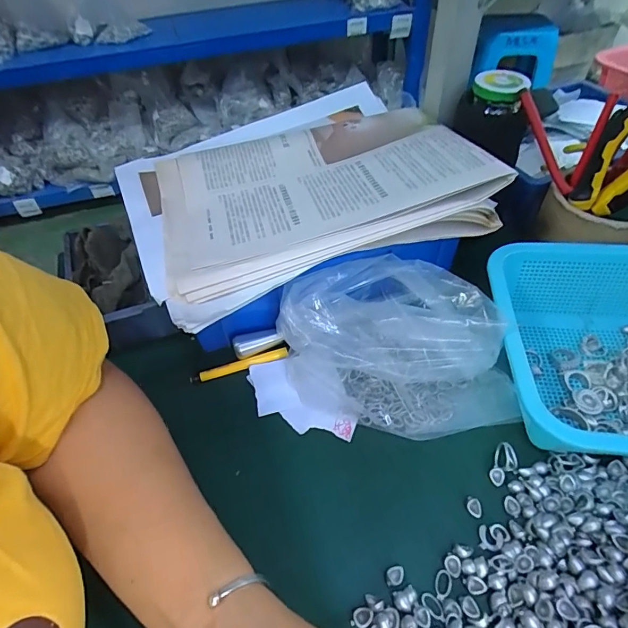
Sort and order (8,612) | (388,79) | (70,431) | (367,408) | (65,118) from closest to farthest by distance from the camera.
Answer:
(8,612) → (70,431) → (367,408) → (388,79) → (65,118)

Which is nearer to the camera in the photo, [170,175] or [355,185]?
[355,185]

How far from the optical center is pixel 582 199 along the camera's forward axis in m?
0.379

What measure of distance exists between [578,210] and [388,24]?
4.910ft

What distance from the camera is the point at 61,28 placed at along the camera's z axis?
7.116ft

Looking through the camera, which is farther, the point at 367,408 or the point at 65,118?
the point at 65,118

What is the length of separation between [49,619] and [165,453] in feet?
0.320

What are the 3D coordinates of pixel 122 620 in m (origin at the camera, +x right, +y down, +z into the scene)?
(-0.114, 0.183, 0.253)

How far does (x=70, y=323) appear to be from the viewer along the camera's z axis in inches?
9.86

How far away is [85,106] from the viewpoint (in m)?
2.244

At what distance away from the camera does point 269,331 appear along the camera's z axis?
0.396m

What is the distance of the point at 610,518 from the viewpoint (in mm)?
277

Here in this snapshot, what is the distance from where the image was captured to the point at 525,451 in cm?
32.9

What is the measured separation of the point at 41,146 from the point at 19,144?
0.453 ft

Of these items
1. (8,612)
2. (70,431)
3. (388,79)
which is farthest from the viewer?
(388,79)

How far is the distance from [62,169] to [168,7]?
1066 mm

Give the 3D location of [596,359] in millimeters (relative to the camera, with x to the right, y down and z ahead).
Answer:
(251, 40, 377)

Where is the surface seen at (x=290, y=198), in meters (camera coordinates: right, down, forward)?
(-0.021, -0.103, 0.379)

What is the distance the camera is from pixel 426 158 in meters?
0.372

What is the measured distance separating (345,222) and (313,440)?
0.583 ft

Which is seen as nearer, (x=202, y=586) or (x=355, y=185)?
(x=202, y=586)

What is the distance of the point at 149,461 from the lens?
0.260 metres

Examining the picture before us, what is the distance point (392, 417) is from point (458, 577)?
0.118m
